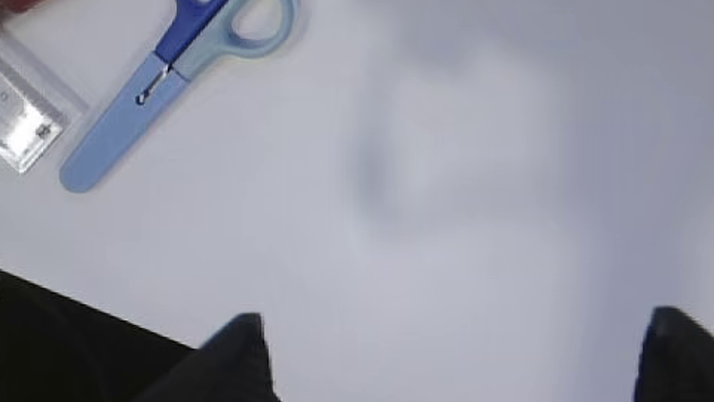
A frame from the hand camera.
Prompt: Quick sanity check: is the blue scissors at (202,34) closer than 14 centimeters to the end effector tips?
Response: No

